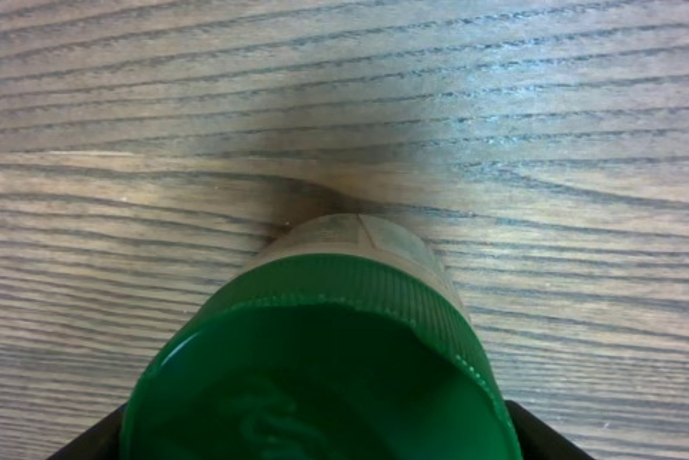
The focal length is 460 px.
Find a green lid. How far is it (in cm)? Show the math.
Position in the image: (315, 405)
Edges: (138, 383), (493, 383)
Size in the image = 493 − 138 = 355 px
True size ≈ 5.4 cm
Distance = focal length × true size ÷ size in the image = 460 × 5.4 ÷ 355 = 7.0 cm
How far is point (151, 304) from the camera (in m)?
0.162
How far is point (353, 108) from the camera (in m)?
0.141
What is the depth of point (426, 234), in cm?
14.7
